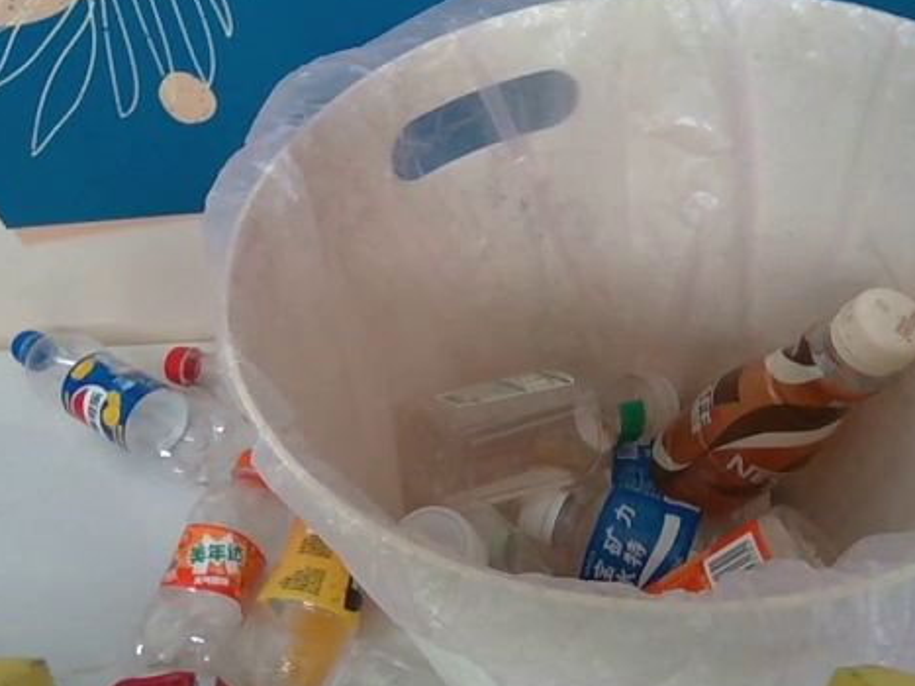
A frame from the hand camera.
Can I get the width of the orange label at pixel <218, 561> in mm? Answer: Approx. 52 mm.
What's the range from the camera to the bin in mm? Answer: Approx. 361 mm.
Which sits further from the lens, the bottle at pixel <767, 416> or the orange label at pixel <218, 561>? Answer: The orange label.
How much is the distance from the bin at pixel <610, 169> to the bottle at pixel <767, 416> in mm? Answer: Approx. 136 mm.
